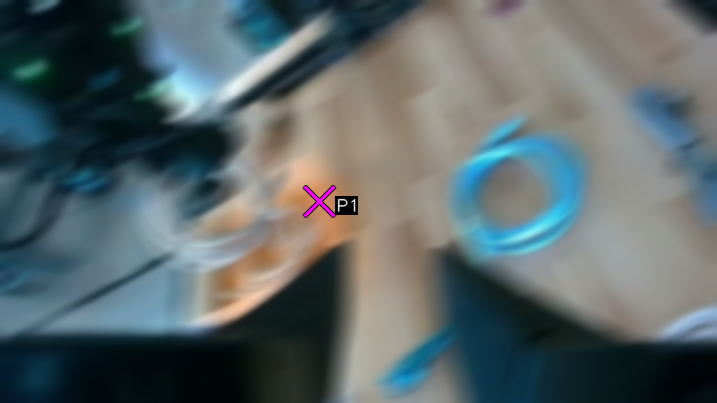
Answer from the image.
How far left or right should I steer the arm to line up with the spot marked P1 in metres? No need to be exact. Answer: left 0.07
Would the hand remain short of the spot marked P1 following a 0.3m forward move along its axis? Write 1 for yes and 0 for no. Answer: 1
